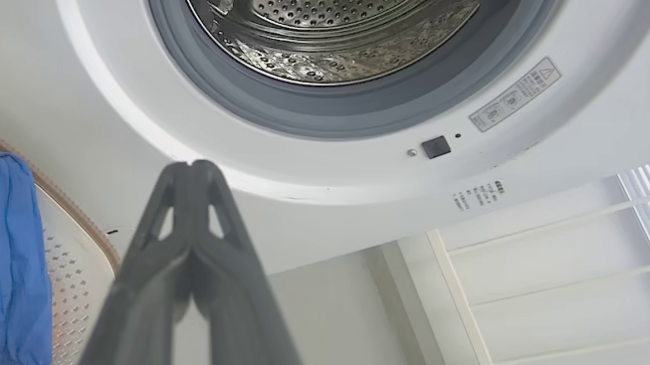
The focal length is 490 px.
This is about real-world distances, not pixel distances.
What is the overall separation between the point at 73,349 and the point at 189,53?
0.328m

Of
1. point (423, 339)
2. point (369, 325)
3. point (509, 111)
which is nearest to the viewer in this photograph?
point (509, 111)

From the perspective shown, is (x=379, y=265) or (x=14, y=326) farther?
(x=379, y=265)

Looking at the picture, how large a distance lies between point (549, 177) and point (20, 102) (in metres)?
0.543

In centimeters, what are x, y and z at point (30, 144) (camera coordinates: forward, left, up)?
(49.6, 33.2, 4.1)

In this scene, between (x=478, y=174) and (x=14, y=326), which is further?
(x=478, y=174)

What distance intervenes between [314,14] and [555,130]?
0.452 meters

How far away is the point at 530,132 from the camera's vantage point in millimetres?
514

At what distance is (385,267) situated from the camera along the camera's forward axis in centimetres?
195.8

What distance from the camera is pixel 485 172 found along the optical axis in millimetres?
534

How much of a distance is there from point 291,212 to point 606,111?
307 millimetres

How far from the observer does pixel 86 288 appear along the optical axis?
0.514 meters

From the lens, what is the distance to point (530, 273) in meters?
1.909

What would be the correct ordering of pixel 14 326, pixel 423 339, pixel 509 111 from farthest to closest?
pixel 423 339 > pixel 509 111 > pixel 14 326

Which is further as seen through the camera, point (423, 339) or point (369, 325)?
point (423, 339)

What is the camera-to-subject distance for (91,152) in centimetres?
50.5

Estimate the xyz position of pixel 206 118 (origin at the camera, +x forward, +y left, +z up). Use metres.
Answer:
(0.501, 0.123, 0.067)

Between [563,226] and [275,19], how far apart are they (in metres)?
1.421

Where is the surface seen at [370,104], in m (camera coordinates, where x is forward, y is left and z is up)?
(0.516, -0.043, 0.078)

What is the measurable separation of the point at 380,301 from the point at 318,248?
1.282 meters

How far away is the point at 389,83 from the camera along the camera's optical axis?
1.697ft

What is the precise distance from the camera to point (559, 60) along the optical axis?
471 mm

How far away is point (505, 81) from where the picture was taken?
488 millimetres
